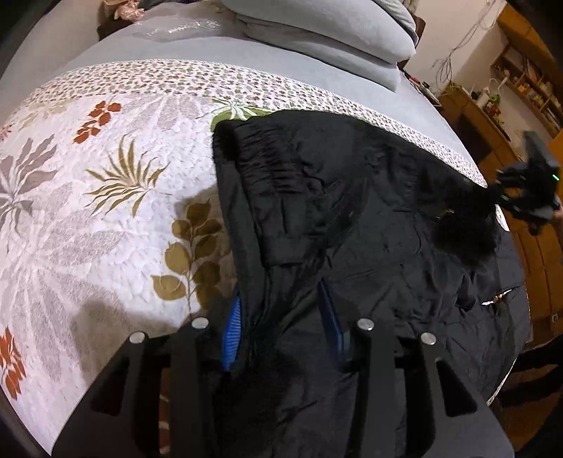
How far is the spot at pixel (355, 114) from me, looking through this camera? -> Somewhere near 0.428 m.
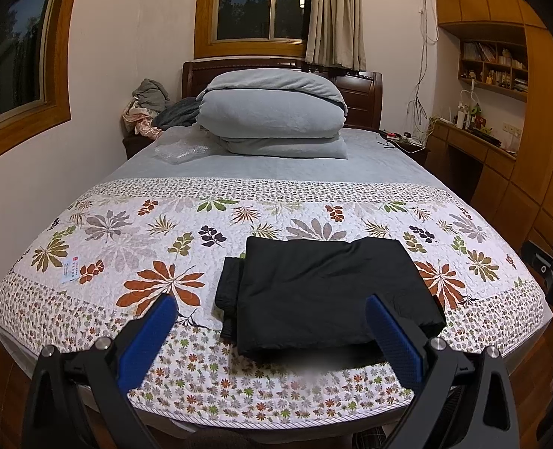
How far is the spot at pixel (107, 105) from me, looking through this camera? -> Somewhere near 1.266 m.
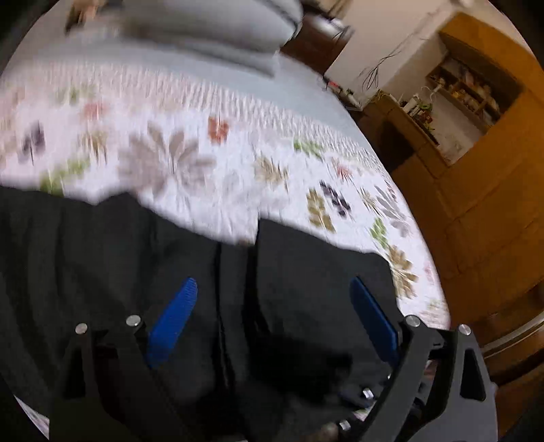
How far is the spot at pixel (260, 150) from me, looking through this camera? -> Somewhere near 0.384 m.
